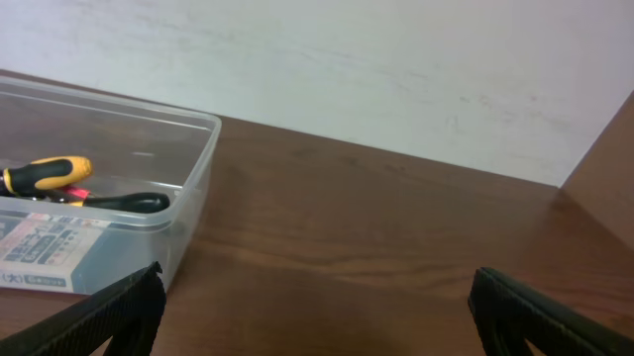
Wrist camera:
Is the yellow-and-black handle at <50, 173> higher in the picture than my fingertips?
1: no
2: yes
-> 2
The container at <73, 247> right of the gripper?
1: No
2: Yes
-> 1
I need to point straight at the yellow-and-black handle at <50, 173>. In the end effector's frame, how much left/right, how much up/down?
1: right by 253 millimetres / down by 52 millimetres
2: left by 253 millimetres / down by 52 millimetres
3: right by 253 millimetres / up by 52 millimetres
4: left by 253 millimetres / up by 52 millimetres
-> 2
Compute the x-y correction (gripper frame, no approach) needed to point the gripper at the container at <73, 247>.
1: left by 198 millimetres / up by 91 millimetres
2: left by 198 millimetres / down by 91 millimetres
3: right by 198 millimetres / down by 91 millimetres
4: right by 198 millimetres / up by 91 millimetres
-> 2
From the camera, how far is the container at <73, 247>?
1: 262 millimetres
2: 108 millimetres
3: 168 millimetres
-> 1
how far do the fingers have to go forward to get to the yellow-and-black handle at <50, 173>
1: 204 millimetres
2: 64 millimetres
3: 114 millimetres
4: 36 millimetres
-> 1
